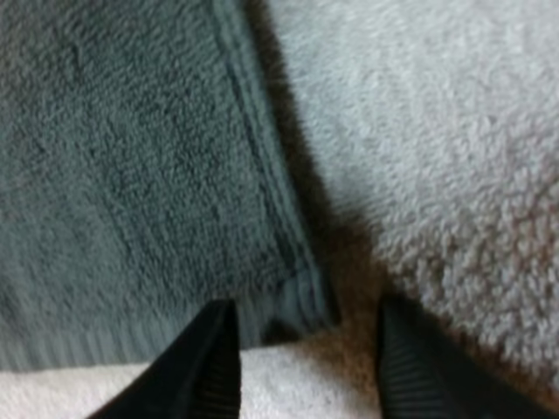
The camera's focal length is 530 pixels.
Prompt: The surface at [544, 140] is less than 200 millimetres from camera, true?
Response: Yes

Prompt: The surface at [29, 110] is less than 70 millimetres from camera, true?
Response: No

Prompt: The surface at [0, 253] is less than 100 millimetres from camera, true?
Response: No

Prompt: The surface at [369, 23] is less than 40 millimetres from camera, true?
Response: No

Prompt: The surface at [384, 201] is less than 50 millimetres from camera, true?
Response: No

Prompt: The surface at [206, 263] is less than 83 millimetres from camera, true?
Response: No

